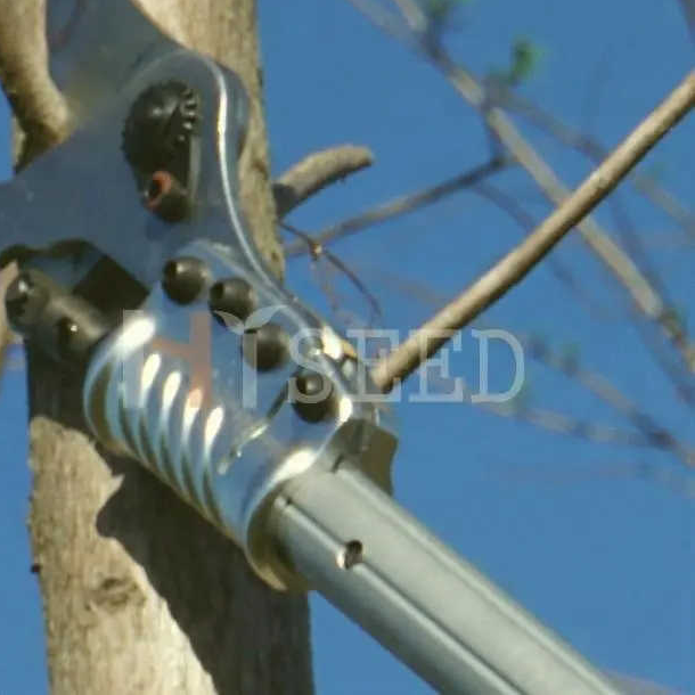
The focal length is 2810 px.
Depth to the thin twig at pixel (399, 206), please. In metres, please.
0.978
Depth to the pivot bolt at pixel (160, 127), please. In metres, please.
0.716
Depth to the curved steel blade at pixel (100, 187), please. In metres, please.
0.730
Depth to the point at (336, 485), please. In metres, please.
0.664
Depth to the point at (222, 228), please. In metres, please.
0.709
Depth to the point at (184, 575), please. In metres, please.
0.722
